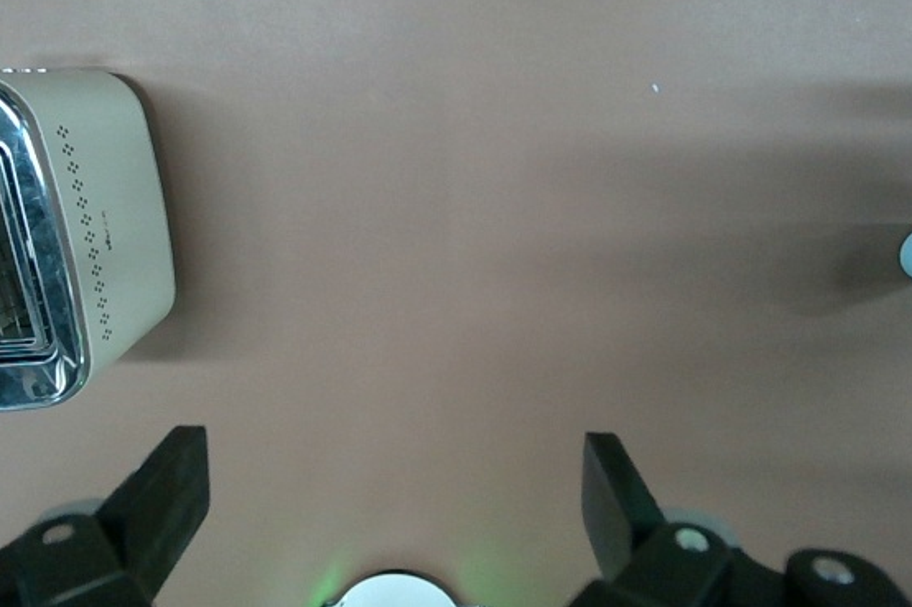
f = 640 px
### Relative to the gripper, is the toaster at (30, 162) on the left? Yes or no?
yes

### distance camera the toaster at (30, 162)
approx. 43.3 centimetres

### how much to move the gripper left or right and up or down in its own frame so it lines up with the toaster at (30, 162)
26.8 centimetres left, then 8.2 centimetres up

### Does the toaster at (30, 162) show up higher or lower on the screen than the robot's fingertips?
higher

